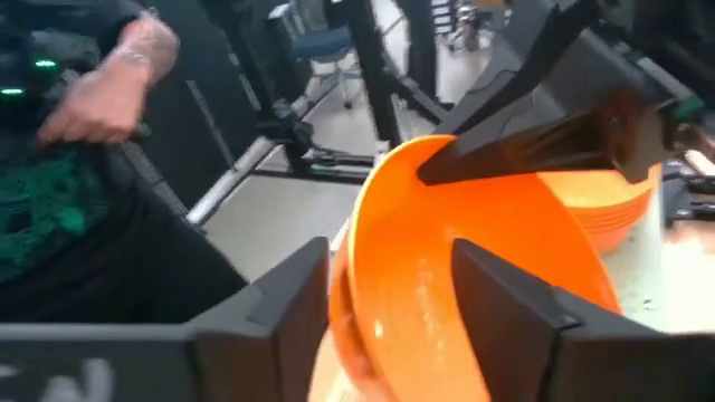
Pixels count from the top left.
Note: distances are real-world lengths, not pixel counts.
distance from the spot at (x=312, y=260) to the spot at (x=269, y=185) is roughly 267.4cm
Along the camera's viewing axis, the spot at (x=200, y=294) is 76.7cm out.
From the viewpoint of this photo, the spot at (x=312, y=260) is 8.6cm away.
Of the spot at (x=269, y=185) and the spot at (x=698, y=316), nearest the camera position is the spot at (x=698, y=316).
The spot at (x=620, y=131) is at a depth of 12.3cm.
